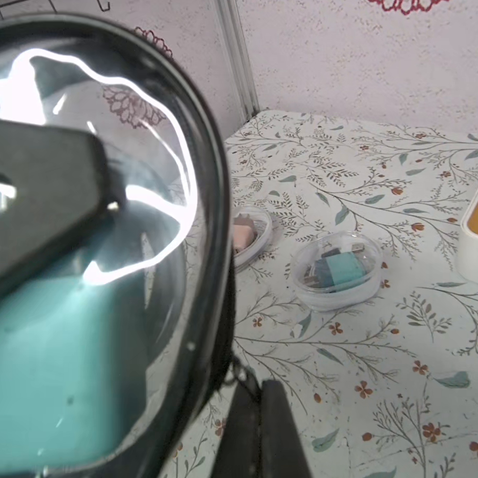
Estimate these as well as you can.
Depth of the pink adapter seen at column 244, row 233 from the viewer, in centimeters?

I'd estimate 47.3 cm.

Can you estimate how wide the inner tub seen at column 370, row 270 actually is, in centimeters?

Roughly 10.6 cm.

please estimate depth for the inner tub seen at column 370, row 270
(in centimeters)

The camera is 37.6 cm from the inner tub seen at column 370, row 270.

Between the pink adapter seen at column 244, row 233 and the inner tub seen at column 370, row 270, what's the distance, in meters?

0.171 m

